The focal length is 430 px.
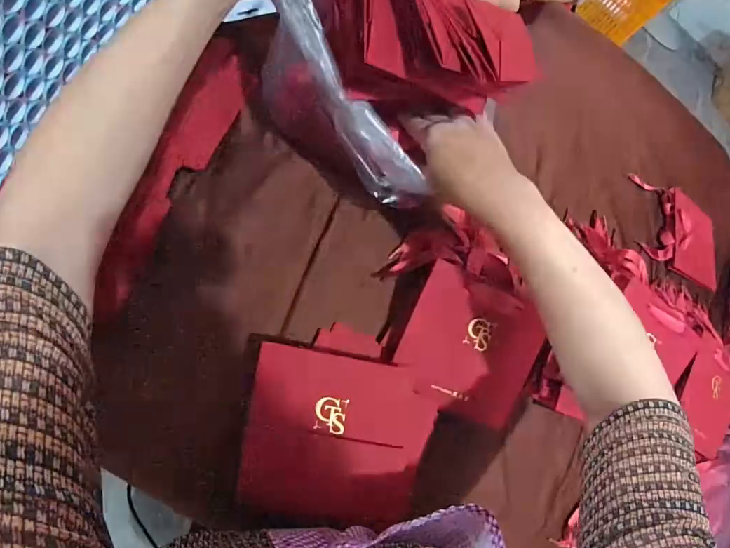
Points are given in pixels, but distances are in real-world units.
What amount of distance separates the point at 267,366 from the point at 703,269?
0.66m

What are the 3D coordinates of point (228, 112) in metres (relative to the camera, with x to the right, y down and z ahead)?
(-0.162, -0.193, 0.472)

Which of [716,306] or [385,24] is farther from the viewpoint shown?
[716,306]

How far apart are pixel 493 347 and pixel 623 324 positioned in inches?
6.18

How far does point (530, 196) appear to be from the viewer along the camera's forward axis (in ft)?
1.03

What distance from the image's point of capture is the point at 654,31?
58.16 inches

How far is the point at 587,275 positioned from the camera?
29.5 centimetres

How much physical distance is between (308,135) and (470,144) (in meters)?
0.16

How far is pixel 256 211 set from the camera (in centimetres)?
46.3

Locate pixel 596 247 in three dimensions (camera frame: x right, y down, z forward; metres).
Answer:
(0.302, -0.039, 0.509)

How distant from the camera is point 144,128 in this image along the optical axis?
0.22 m

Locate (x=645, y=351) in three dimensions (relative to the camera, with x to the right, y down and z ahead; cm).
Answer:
(21.4, 5.6, 27.6)

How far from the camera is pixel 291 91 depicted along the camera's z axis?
36.8 cm

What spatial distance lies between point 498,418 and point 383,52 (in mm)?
368

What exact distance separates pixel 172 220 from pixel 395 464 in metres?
0.33

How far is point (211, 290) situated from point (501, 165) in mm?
300

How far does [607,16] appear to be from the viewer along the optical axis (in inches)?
52.43

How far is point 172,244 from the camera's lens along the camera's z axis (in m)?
0.43

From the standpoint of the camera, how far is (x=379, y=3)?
27.6 cm
